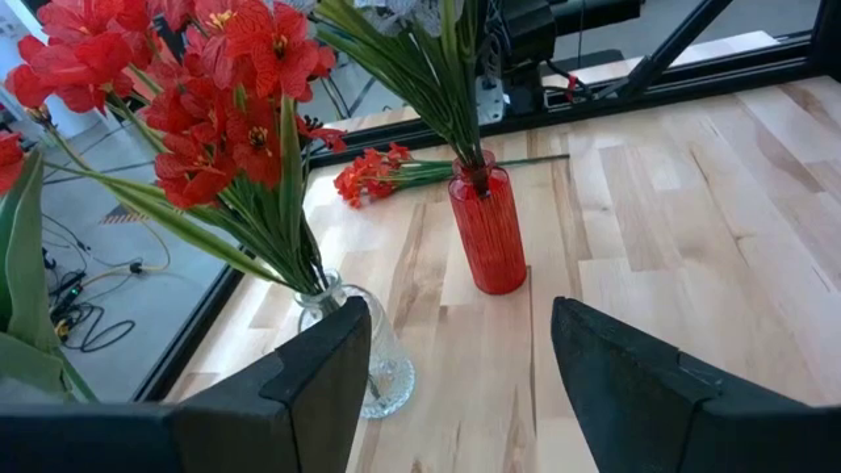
Q: The red blossom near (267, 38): which way does the red vase have to move to get there, right or left?
(a) right
(b) left
A: b
Q: The red vase is where the red blossom needs to go. Does it have to move closer to the camera or farther from the camera?
(a) closer
(b) farther
A: b
Q: To get the red blossom onto the red vase, is the required image direction down or up?
(a) down
(b) up
A: a
